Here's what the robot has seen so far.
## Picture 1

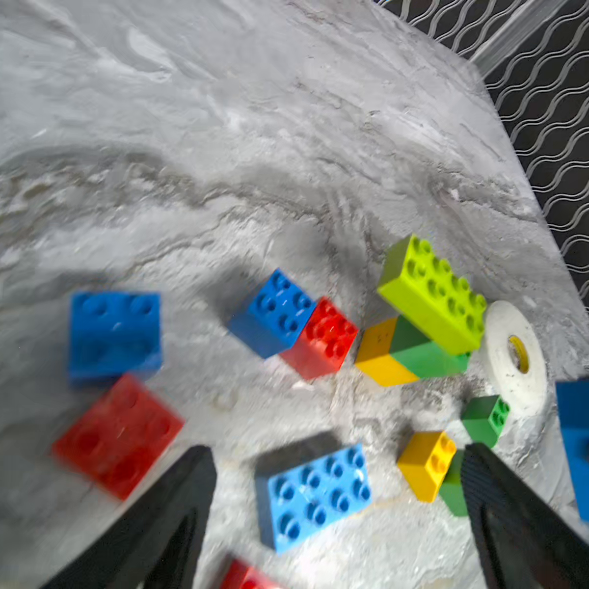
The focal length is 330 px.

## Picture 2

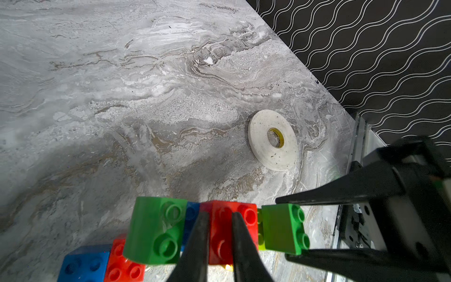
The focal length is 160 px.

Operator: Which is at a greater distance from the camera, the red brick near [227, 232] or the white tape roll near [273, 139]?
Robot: white tape roll
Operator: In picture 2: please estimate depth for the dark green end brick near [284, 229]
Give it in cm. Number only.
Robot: 12.2
